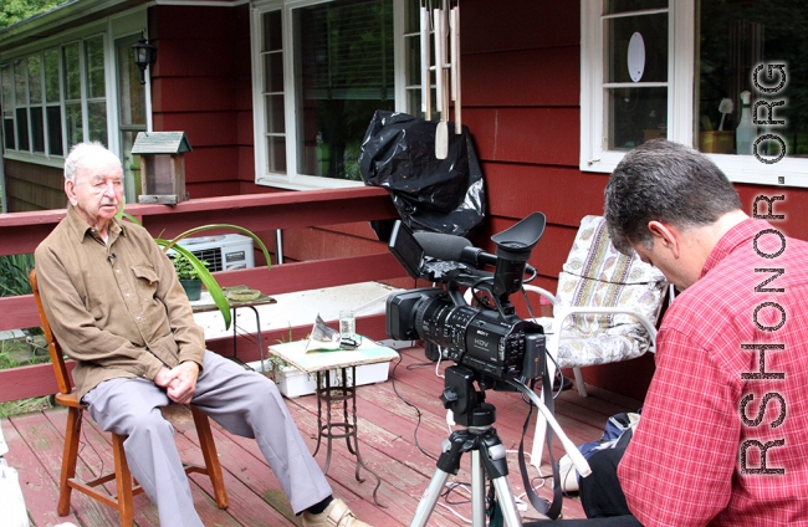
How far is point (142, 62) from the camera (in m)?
6.64
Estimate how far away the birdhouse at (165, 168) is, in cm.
401.6
